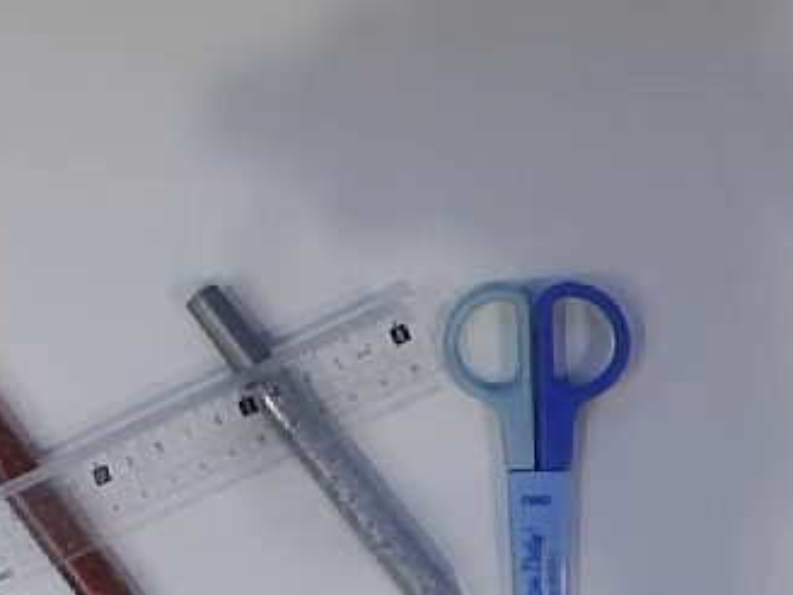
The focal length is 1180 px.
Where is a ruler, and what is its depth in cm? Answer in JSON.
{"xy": [204, 436], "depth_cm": 35.5}
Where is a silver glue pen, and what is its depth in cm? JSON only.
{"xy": [322, 446], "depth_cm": 35.2}
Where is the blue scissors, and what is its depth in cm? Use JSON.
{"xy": [537, 405], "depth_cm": 34.8}
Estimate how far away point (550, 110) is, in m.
0.351
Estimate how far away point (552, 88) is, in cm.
35.1
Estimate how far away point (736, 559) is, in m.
0.347
